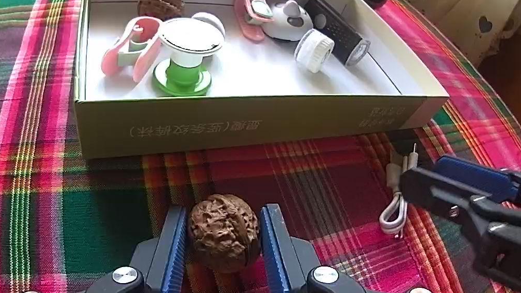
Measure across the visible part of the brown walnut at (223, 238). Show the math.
Real span ≈ 2.9 cm
Opposite edges: (221, 194), (226, 273)
Span in pixels = √((226 - 221)² + (273 - 194)²) = 79 px
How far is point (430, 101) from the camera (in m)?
0.184
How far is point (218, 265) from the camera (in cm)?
10.6
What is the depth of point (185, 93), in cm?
16.7
